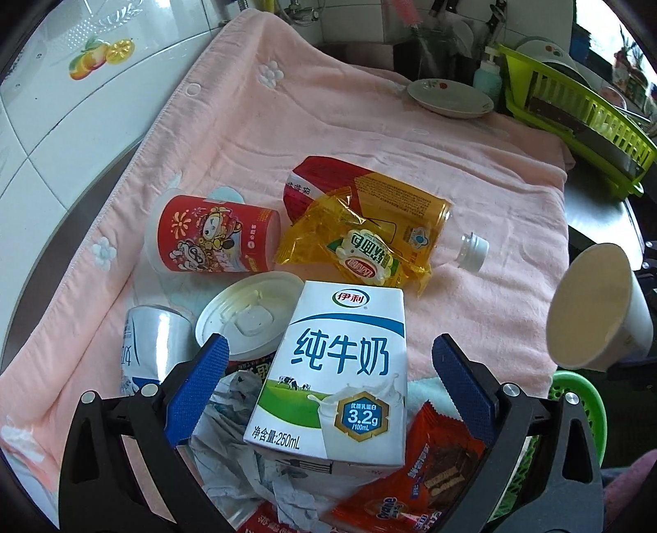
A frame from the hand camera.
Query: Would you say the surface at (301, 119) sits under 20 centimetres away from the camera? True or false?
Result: false
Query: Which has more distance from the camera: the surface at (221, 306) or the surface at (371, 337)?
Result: surface at (221, 306)
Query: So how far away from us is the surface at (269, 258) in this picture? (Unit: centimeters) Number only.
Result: 20.7
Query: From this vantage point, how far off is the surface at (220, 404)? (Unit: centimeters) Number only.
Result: 13.1
